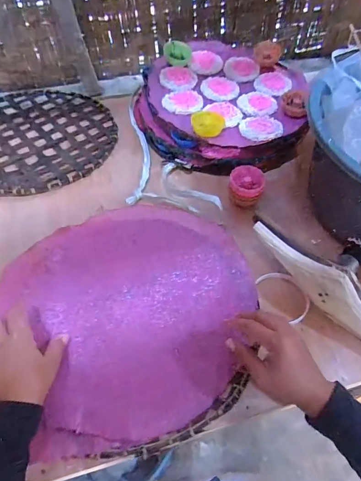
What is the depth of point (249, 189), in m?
0.561
